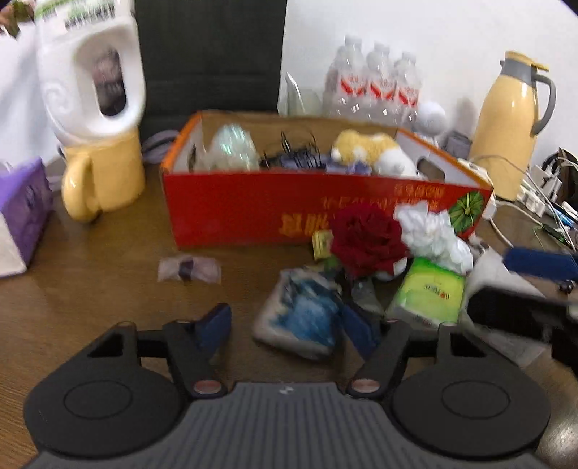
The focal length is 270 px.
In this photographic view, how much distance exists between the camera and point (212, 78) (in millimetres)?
337

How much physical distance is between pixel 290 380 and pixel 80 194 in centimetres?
23.2

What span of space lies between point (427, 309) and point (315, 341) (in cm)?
8.0

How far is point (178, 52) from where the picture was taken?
0.303 metres

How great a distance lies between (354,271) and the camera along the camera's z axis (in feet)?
0.578

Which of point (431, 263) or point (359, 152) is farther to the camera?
point (359, 152)

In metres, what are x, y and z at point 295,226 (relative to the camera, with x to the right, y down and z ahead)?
(0.006, -0.012, 0.216)

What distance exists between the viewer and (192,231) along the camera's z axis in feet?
0.661

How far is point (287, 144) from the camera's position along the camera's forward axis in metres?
0.386

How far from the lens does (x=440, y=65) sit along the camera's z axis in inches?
17.50

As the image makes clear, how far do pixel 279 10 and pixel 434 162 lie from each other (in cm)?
31.5

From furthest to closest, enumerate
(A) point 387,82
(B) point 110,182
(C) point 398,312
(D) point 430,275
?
1. (A) point 387,82
2. (B) point 110,182
3. (D) point 430,275
4. (C) point 398,312

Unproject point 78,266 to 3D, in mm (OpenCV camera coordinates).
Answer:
(-182, 22, 182)

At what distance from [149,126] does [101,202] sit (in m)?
0.185

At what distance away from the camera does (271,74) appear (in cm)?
34.3

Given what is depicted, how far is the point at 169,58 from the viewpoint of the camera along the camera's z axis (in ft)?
1.002

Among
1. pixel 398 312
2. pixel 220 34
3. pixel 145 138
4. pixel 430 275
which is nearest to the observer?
pixel 398 312

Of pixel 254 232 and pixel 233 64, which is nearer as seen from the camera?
pixel 254 232

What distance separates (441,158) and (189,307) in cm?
35.1

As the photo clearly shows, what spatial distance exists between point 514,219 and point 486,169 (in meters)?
0.124

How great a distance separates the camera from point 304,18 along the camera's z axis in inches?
14.73

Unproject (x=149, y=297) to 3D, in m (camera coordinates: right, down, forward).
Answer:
(-0.099, 0.039, 0.171)

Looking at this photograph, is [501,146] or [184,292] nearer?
[184,292]
